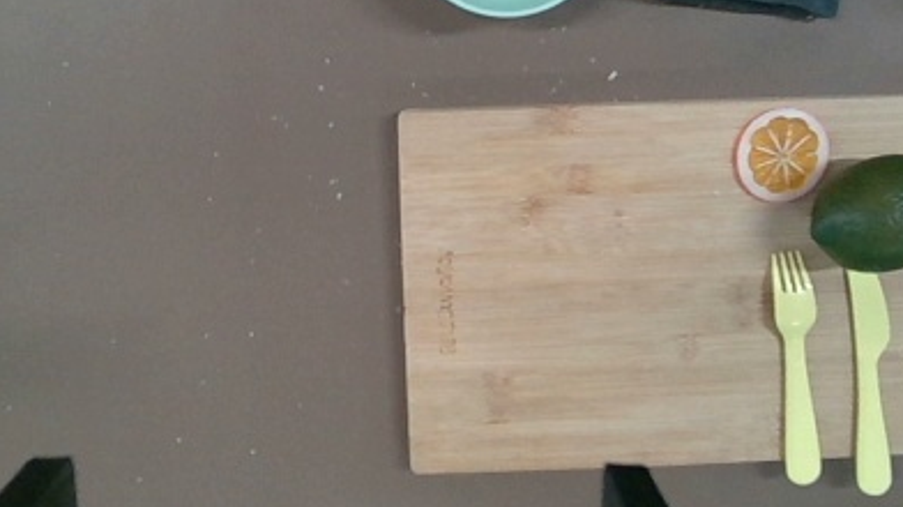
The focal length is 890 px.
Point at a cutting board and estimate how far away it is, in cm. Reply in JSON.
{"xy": [588, 247], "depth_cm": 55.3}
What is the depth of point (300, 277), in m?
0.570
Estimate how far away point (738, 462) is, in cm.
58.4
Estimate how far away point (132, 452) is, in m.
0.592
